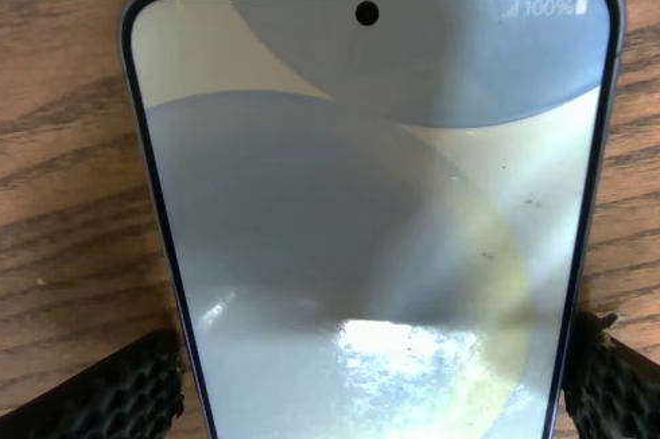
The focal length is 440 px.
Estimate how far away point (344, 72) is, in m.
0.07
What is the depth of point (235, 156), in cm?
7.3
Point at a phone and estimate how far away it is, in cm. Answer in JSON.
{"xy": [372, 107], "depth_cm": 7.0}
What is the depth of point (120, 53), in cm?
7.3
